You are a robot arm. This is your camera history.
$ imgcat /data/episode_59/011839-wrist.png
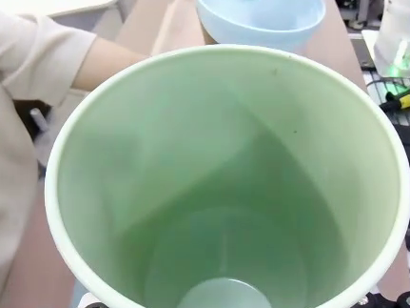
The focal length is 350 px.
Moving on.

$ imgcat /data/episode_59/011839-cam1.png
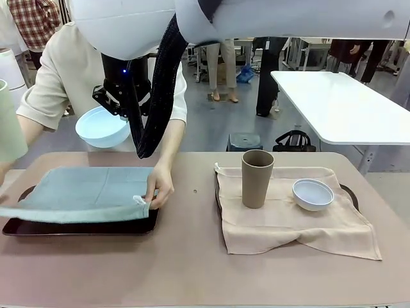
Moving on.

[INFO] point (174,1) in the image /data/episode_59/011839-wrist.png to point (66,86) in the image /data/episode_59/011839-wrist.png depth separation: 49 centimeters
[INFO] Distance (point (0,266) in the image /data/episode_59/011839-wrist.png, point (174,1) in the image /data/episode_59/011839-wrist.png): 84 centimeters
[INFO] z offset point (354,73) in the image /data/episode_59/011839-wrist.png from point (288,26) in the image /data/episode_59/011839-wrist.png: 37 centimeters
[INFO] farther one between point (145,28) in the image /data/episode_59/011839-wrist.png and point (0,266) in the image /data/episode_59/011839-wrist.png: point (145,28) in the image /data/episode_59/011839-wrist.png
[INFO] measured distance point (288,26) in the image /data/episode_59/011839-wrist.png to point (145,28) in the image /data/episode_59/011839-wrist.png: 66 centimeters
